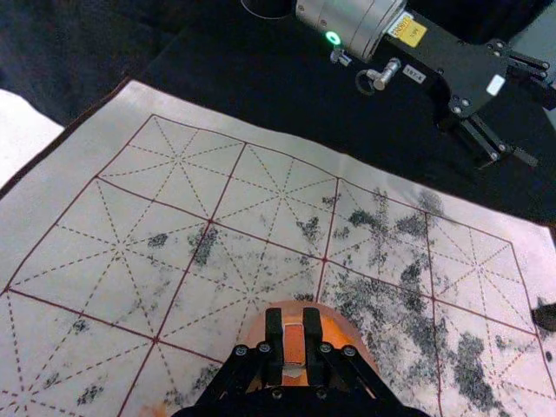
Measured from the camera, the spot at column 333, row 102 sits behind the spot at column 326, row 167 by 7.7cm.
Measured from the camera, the spot at column 50, row 88 sits behind the spot at column 477, row 47 by 63.0cm.
Measured from the camera, the spot at column 260, row 314 is 24.2cm away.
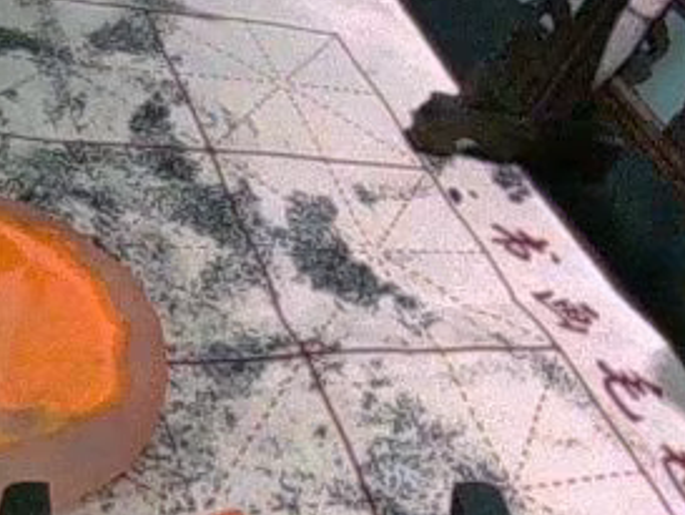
Measured from the camera, the spot at column 508, row 481 is 30.0cm away.
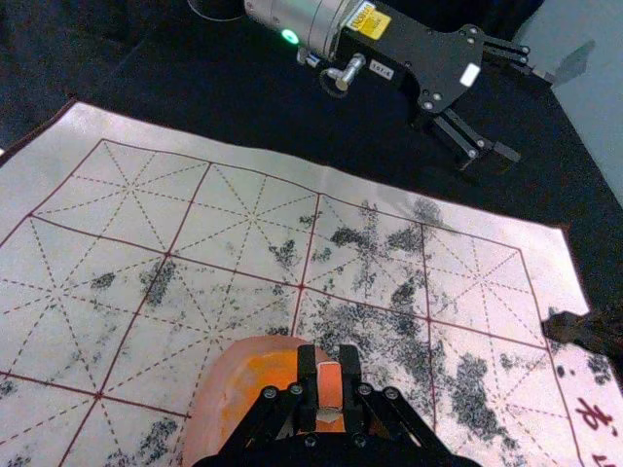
Measured from the camera, the block at column 331, row 385 is 15.2cm away.
